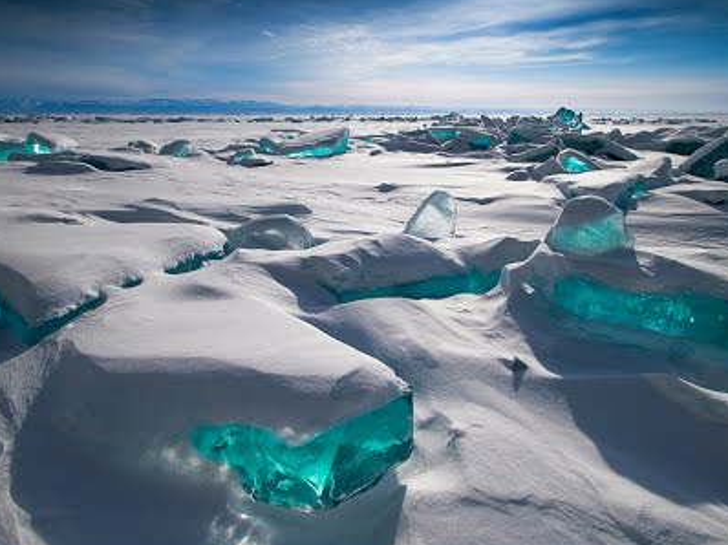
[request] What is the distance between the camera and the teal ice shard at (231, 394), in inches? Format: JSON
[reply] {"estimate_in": 60.5}
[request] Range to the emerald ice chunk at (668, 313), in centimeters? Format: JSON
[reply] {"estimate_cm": 233.1}
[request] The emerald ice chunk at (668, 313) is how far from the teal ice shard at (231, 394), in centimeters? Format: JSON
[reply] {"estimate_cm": 178.7}
